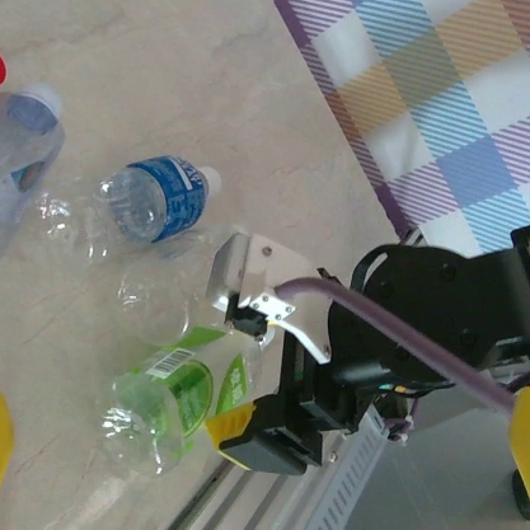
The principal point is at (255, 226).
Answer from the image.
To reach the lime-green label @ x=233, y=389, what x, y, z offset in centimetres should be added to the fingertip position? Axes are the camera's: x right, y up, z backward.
(-1.7, -8.4, -27.1)

